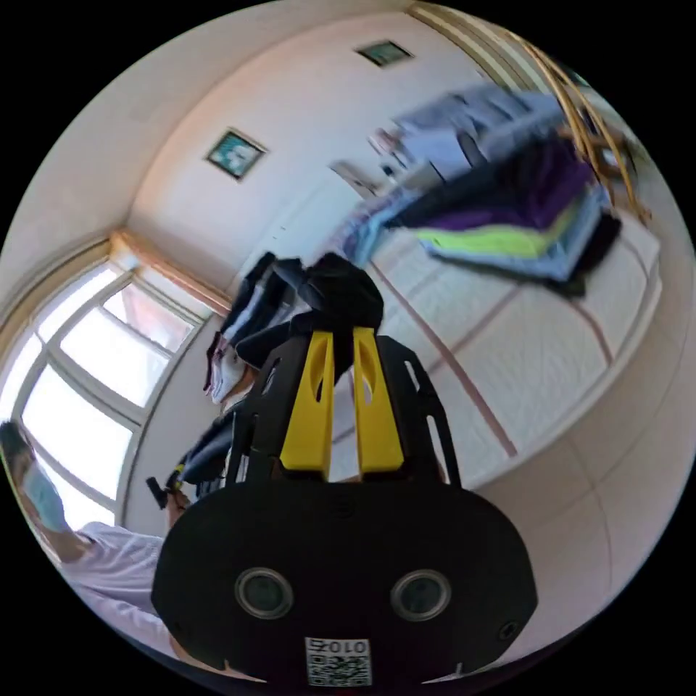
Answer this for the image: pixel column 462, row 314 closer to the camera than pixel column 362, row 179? Yes
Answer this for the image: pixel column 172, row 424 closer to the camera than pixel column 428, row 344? No
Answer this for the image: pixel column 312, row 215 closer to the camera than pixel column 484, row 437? No
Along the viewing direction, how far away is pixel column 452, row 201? From the viewpoint of this photo, pixel column 452, row 201 is 8.5 in away.
